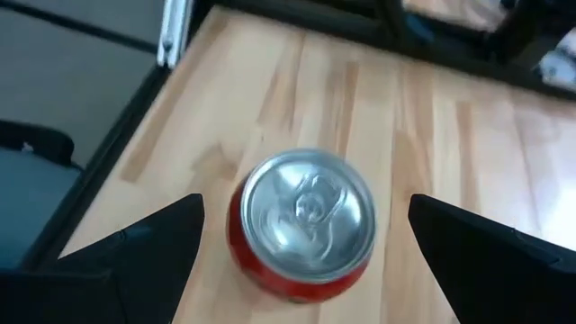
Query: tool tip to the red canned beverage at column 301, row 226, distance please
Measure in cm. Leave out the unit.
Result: 0.7
